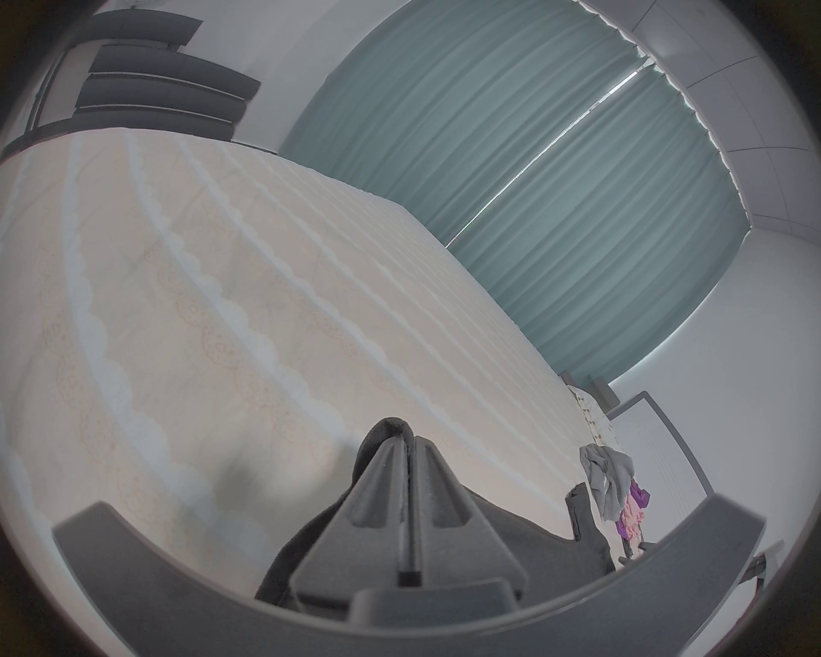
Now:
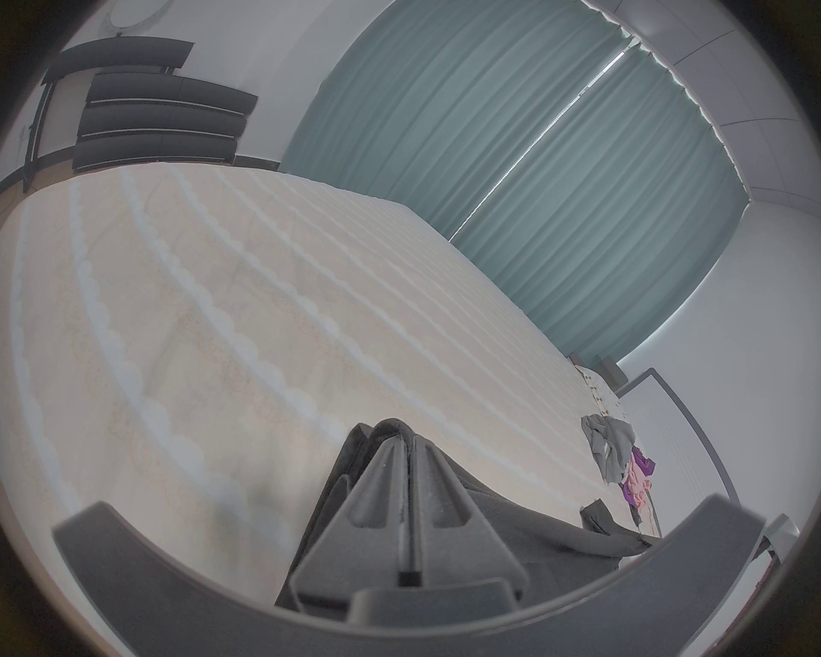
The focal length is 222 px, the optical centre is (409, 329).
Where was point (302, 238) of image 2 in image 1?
[260, 219]
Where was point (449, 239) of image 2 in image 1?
[445, 245]
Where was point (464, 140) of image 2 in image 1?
[469, 144]
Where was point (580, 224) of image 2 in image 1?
[581, 240]
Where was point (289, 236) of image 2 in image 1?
[243, 215]
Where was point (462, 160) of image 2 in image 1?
[465, 164]
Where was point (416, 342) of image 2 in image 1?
[401, 372]
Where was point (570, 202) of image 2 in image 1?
[573, 217]
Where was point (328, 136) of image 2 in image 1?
[329, 129]
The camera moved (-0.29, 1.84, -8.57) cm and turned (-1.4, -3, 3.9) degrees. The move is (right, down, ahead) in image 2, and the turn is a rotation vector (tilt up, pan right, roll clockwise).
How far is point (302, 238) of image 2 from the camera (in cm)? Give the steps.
Same point in image 1: (260, 219)
Lens distortion: too large to triangulate
Depth by eye ≈ 28.9 cm
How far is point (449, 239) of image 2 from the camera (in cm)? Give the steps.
Same point in image 1: (445, 245)
Lens distortion: small
Without the rotation = (445, 245) rotated by (1.4, 3, -3.9) degrees = (451, 235)
Disparity in y = 235 - 239 = -4 px, too small to triangulate
Depth by eye ≈ 150.4 cm
